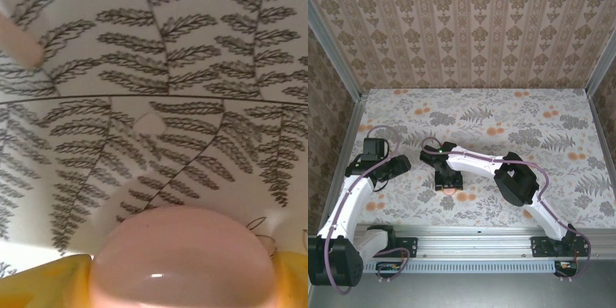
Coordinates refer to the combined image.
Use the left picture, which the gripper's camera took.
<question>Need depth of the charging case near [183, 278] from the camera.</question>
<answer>The charging case near [183, 278] sits about 7.7cm away.</answer>
